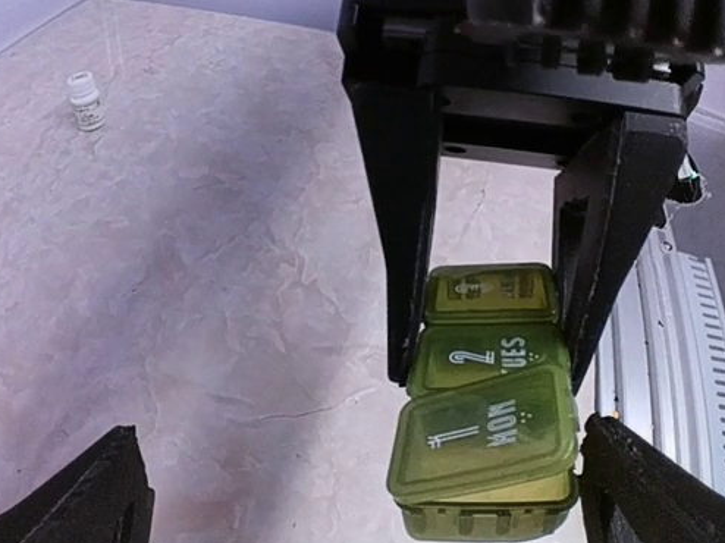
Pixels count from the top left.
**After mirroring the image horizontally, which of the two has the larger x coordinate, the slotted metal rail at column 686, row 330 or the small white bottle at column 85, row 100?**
the small white bottle

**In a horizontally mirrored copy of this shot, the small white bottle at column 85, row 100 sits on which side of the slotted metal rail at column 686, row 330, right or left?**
right

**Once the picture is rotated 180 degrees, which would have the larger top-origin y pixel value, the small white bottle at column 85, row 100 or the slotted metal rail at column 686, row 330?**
the small white bottle

